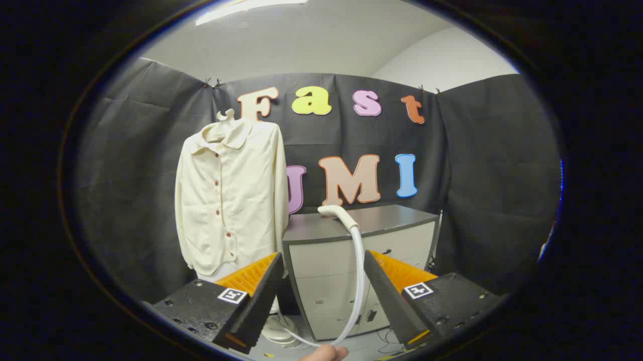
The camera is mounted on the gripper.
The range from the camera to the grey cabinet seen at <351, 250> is 42.1 centimetres.
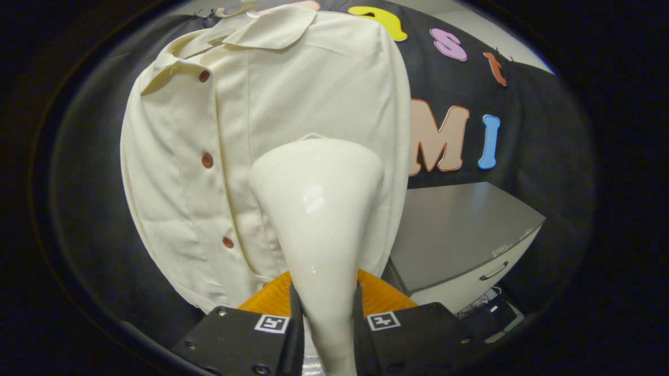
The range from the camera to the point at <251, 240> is 16.3 centimetres.
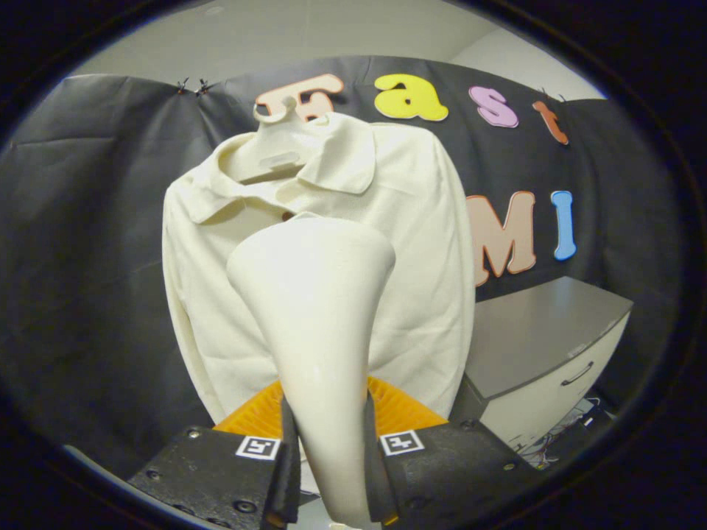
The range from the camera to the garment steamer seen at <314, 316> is 10.1 centimetres.
